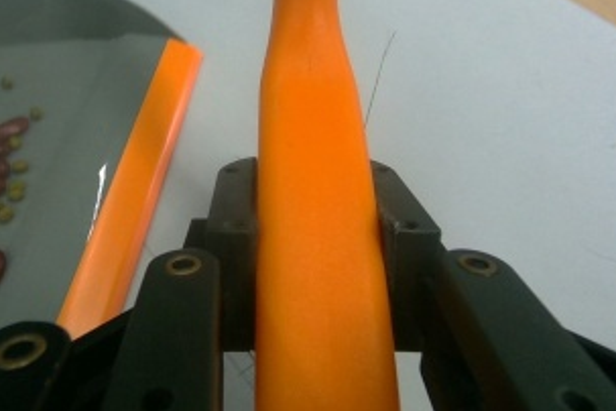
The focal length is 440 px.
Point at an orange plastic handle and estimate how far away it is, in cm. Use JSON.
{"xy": [326, 367], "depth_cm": 6.7}
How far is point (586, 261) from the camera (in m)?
0.173
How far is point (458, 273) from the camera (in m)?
0.069
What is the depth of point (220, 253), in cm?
7.8
